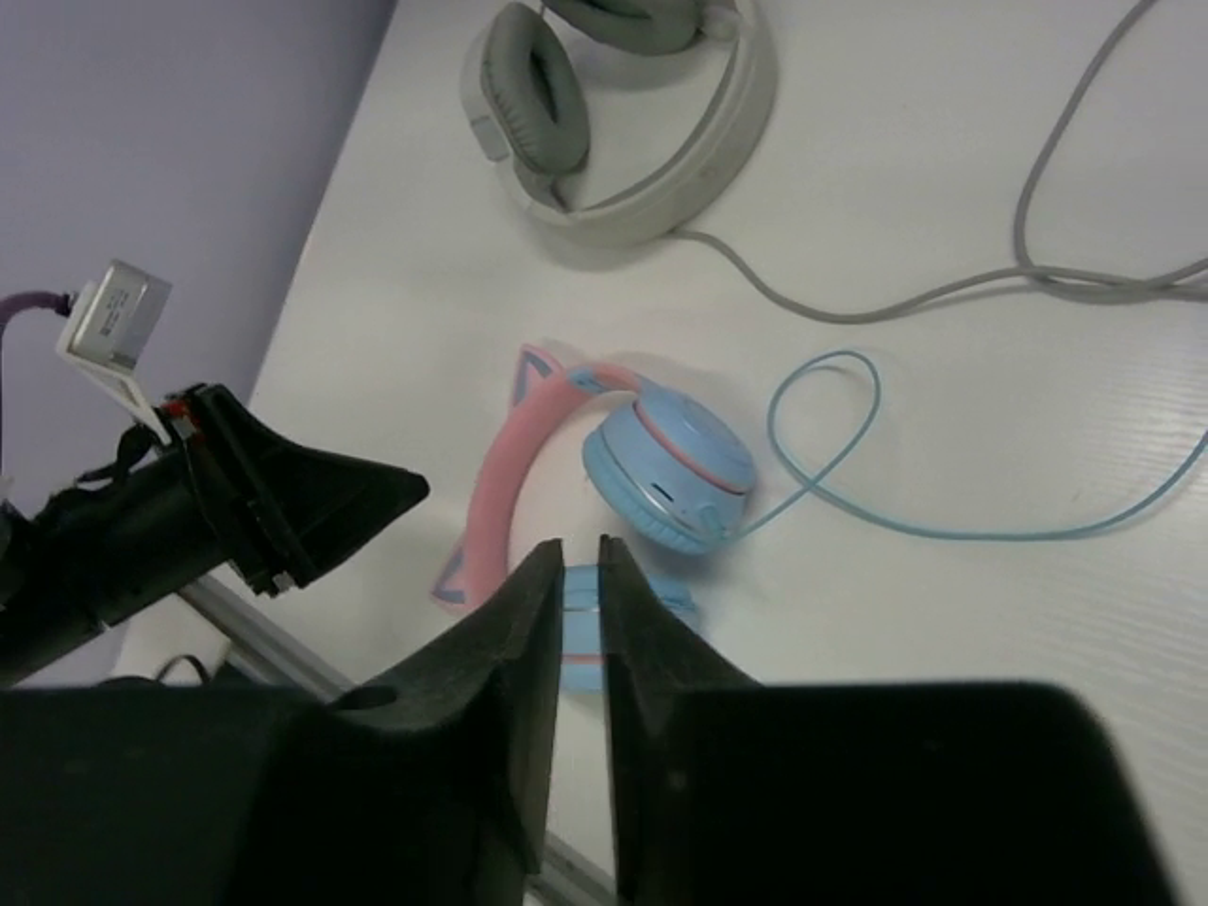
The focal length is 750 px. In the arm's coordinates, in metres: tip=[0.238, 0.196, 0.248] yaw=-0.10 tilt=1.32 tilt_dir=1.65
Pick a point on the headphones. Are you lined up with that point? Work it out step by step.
Headphones: pixel (521, 95)
Spot straight below the gripper: (907, 661)
Offset right in the image: about -0.146 m
Offset up in the image: about 0.336 m
Image right, in the arm's axes = (cos(yaw), sin(yaw)) = (cos(-0.10), sin(-0.10)) = (0.995, -0.100)
Image up, in the arm's axes = (-sin(yaw), cos(yaw)) = (0.100, 0.995)
Move = offset right * image right + offset up * image up = -0.146 * (0.995, -0.100) + 0.336 * (0.100, 0.995) = (-0.112, 0.349) m
Target = tip + move = (0.238, 0.196) + (-0.112, 0.349) = (0.126, 0.545) m
Distance to move = sqrt((-0.112)^2 + 0.349^2) = 0.367 m
Lined up (within 0.02 m)? 0.367 >= 0.02, so no
